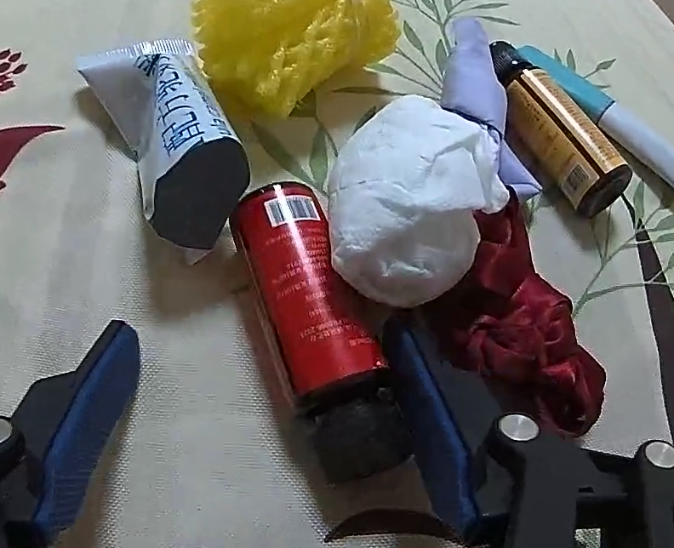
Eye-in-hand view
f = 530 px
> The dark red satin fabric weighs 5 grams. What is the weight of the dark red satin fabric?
The dark red satin fabric weighs 5 grams.
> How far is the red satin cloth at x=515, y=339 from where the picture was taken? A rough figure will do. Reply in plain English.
Depth: 5 inches.
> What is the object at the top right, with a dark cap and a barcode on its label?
A small bottle with an orange-brown label
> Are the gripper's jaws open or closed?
The gripper's jaws are open.
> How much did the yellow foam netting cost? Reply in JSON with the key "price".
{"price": "cannot tell from the photo"}
